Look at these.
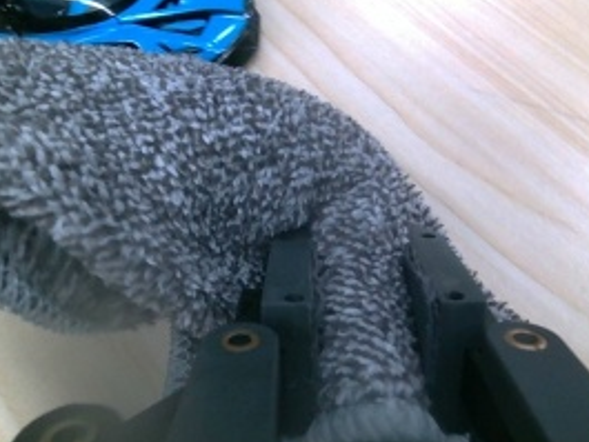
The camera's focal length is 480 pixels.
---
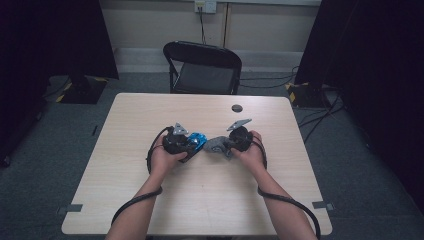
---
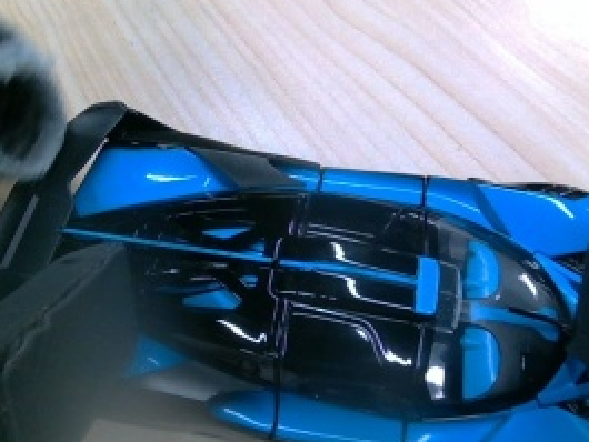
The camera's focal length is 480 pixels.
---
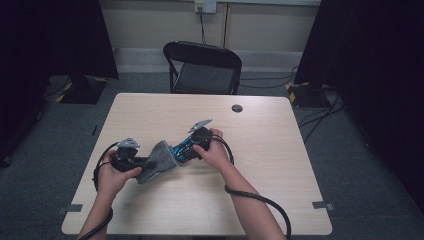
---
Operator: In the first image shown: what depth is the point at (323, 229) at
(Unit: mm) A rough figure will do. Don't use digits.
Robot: Ninety millimetres
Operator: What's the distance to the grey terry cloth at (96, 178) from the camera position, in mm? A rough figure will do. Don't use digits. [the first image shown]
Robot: Seventy-one millimetres
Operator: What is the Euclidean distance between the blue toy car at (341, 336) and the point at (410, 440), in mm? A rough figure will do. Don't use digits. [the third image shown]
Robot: Twenty-three millimetres
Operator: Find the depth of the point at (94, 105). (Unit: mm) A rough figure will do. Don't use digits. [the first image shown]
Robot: Seventy-six millimetres
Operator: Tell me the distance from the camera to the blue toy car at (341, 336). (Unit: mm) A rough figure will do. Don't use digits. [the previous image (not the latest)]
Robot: Eighty-nine millimetres
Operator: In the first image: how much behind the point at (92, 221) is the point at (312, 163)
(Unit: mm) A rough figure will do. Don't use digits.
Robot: Twenty-three millimetres
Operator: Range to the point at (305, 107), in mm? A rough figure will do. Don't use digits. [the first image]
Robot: Ninety-five millimetres
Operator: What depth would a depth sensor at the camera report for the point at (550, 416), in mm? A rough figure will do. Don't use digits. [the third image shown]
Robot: Eighty-nine millimetres
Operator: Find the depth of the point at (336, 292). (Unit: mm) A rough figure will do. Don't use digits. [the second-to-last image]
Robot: Ninety millimetres
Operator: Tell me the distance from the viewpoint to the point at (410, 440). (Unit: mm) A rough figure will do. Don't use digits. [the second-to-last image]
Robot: Eighty-seven millimetres
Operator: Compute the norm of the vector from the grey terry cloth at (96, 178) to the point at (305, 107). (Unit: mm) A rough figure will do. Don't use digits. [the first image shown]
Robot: Forty-two millimetres
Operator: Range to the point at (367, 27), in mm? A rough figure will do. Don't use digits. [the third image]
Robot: One hundred seventy-two millimetres
